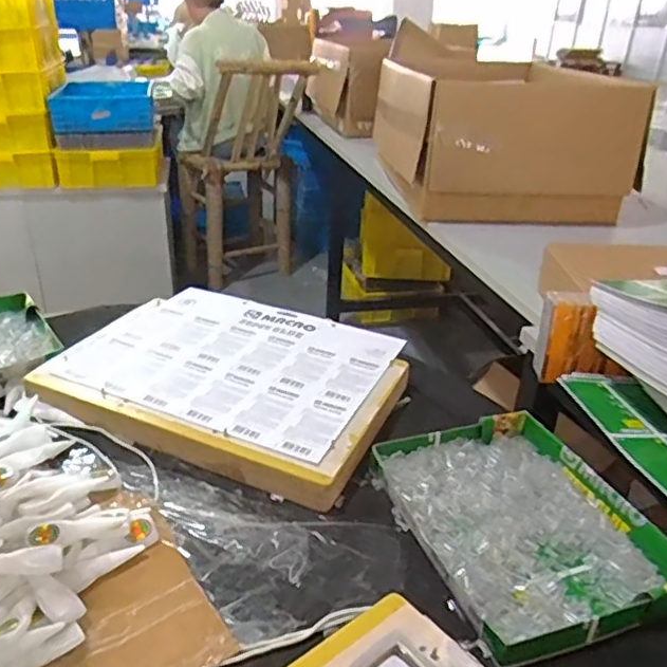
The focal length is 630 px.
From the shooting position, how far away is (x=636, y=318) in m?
0.742

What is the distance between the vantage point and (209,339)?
0.868 m

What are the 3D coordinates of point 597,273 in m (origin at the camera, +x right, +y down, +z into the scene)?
(0.439, -0.100, 1.081)

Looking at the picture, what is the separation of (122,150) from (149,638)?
211.0 centimetres

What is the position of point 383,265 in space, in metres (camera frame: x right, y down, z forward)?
(0.204, -0.281, 2.639)

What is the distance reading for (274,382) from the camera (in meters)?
0.782

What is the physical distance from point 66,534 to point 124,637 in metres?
0.108

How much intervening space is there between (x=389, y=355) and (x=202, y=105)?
84.81 inches

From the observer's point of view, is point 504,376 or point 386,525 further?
point 504,376

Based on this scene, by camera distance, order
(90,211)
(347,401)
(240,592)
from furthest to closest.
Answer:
(90,211)
(347,401)
(240,592)

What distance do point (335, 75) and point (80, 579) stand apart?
7.904ft

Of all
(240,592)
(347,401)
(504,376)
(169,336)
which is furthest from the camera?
(504,376)

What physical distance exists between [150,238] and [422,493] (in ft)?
6.853

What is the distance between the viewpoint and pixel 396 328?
9.174 feet

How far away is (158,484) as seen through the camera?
657 millimetres

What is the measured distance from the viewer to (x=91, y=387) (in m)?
0.741

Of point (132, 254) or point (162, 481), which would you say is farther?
point (132, 254)

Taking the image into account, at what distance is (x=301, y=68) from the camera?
2.740m

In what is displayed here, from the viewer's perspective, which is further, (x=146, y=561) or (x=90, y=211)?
(x=90, y=211)

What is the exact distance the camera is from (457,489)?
0.677 meters

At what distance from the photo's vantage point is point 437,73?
248.0cm

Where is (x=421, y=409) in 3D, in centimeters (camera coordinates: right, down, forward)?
(11.5, 10.1, 84.4)

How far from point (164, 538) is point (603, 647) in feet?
1.289
